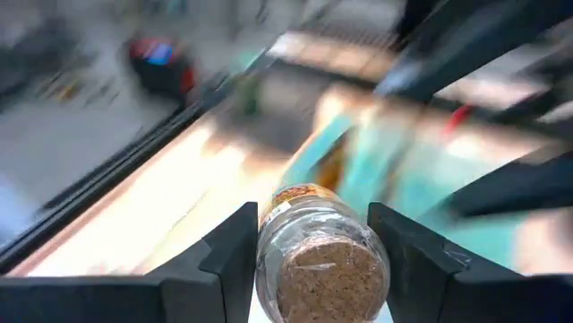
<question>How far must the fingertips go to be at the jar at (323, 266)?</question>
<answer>~3.8 cm</answer>
